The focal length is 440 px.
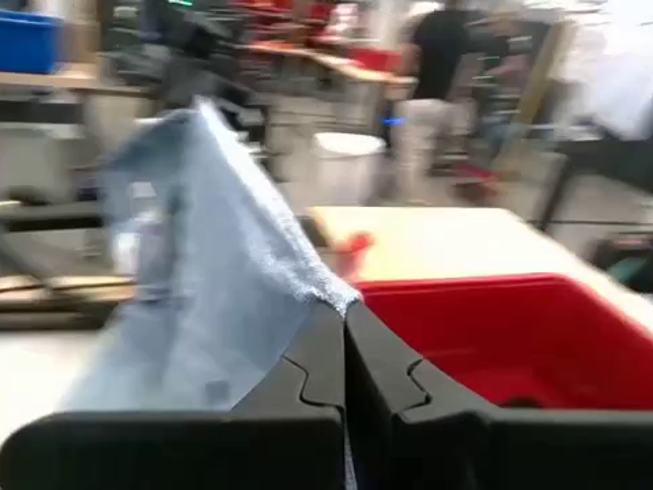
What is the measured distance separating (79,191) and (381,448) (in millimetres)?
1182

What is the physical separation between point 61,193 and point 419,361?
46.85 inches

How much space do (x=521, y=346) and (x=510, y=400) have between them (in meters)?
0.10

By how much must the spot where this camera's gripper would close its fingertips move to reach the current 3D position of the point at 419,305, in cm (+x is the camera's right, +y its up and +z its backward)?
(13.7, -7.3, -57.1)

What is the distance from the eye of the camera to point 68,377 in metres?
0.68

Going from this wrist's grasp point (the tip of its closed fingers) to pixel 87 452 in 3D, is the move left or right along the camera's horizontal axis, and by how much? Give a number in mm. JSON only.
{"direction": "left", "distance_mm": 21}

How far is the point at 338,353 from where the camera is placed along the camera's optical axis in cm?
7.6

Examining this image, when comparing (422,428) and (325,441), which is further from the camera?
(422,428)

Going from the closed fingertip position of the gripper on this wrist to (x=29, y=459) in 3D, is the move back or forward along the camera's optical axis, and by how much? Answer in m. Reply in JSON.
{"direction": "back", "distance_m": 0.076}

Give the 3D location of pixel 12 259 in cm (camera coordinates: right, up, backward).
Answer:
(-53.3, -2.4, -70.8)

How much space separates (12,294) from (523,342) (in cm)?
91.3

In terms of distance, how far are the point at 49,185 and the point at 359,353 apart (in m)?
1.23

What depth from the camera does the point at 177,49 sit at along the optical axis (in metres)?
0.56

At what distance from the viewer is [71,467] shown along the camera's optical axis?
0.03 metres

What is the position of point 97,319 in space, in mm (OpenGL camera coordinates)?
(-428, -139, -792)

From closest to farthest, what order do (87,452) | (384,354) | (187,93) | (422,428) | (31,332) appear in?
(87,452) → (422,428) → (384,354) → (187,93) → (31,332)

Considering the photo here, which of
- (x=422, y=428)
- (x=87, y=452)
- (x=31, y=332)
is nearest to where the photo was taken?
(x=87, y=452)

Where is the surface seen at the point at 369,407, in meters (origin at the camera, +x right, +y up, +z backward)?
(0.007, -0.027, -0.075)

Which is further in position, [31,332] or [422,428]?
[31,332]

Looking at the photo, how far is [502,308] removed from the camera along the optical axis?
72.8cm

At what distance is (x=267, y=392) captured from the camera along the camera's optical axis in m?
0.06

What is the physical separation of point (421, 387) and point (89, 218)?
1113 mm

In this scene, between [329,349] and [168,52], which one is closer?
[329,349]

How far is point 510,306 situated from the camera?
0.73 m

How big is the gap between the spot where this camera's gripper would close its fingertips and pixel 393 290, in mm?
555

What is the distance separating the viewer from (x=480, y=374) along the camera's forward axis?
772 mm

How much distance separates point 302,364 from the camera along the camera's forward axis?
7.2 cm
